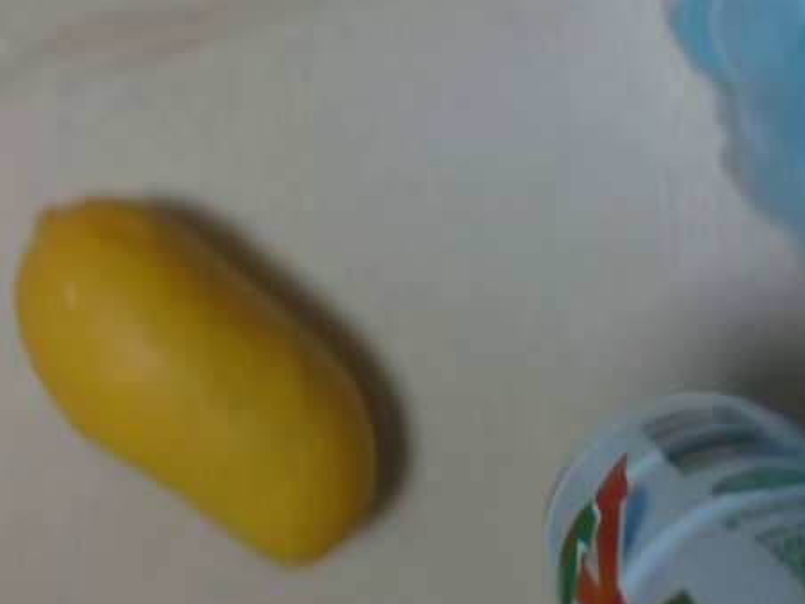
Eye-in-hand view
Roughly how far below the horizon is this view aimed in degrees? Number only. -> 84
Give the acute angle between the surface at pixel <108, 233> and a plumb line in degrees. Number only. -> 45
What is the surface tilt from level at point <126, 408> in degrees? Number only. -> 18
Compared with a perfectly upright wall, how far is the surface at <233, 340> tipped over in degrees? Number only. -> 56
